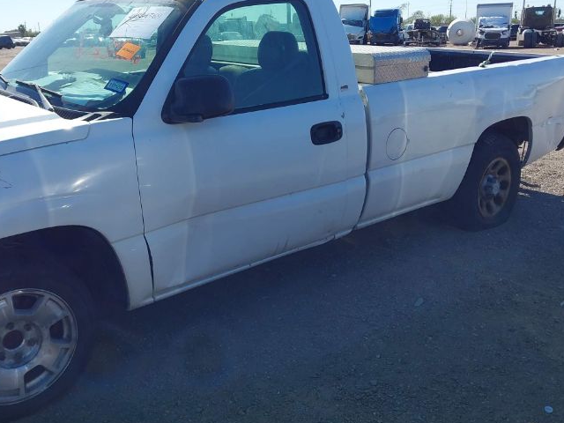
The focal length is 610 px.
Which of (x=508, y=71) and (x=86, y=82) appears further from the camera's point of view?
(x=508, y=71)

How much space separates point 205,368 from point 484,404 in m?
1.41

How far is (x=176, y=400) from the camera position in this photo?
3040 millimetres

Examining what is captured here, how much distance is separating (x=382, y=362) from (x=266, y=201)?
3.55 feet

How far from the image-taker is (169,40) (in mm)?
3053

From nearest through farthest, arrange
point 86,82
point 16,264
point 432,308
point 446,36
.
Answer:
point 16,264 → point 86,82 → point 432,308 → point 446,36

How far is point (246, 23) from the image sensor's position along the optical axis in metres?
3.43

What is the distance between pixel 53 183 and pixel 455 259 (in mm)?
3164

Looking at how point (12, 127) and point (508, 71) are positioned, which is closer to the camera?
point (12, 127)

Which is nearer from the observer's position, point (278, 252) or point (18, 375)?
point (18, 375)

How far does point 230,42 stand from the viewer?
11.2 ft

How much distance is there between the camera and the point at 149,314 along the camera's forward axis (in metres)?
3.83

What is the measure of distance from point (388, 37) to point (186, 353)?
3126cm

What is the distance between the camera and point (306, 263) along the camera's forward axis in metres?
4.59

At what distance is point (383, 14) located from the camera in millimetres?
32683

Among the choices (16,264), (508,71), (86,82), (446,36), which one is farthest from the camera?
(446,36)

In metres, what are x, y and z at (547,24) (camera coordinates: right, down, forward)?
(15.30, -10.82, 35.64)

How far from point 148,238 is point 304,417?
114 cm

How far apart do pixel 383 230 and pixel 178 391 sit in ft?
8.78

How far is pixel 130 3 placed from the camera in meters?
3.48

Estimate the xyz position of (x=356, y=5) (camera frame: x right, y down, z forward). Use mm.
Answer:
(4029, -11153, 32860)

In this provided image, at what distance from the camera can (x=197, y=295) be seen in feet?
13.4

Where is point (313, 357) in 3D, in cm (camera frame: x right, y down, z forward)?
(17, 81, 343)
